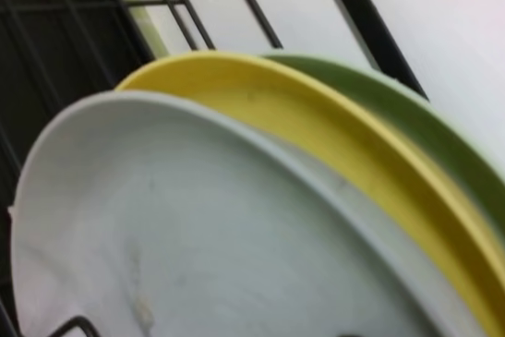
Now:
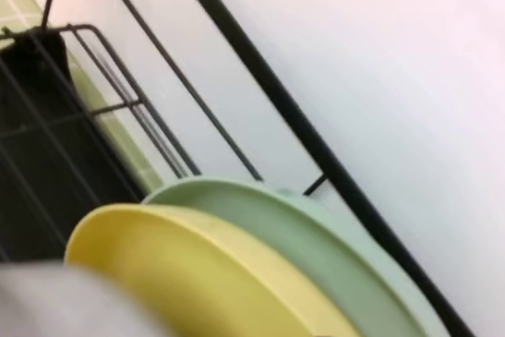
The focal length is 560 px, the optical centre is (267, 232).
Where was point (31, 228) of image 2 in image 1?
[43, 125]
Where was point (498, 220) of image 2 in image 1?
out of view
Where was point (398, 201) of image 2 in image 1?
[487, 137]
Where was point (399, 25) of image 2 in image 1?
out of view
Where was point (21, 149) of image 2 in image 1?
[42, 35]
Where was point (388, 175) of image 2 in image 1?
[479, 103]
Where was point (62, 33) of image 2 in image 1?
out of view
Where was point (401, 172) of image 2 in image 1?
[497, 99]
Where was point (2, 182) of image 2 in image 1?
[15, 67]
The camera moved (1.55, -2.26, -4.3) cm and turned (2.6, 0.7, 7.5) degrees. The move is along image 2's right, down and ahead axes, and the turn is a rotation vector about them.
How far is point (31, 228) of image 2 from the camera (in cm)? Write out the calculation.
In image 1: (43, 125)
Lens distortion: small
Without the rotation = (43, 125) rotated by (-2.6, -0.7, -7.5) degrees = (26, 181)
Shift in y = 181 - 228 = -47 px
Pixels from centre = 181 - 232 = -51 px
Depth = (focal length * move down - pixels from centre * move ahead) / shift = (560 * (-2.26) - (-51) * (-4.3)) / (-47) = (-1265.6 - 219.3) / (-47) = -1484.9 / (-47) = 31.6 cm
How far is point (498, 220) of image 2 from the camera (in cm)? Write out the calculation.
In image 1: out of view, so can't triangulate
Depth: about 23.5 cm
